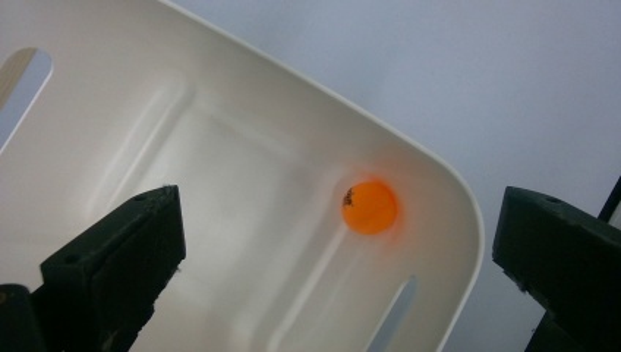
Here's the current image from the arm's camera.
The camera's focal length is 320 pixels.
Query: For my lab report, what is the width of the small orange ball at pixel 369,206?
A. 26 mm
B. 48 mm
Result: B.
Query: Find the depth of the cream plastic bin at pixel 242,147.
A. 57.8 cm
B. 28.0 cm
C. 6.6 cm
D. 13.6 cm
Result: B.
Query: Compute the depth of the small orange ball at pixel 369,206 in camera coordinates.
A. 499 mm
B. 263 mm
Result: B.
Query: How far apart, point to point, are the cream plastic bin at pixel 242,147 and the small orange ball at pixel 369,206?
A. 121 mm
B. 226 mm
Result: A.
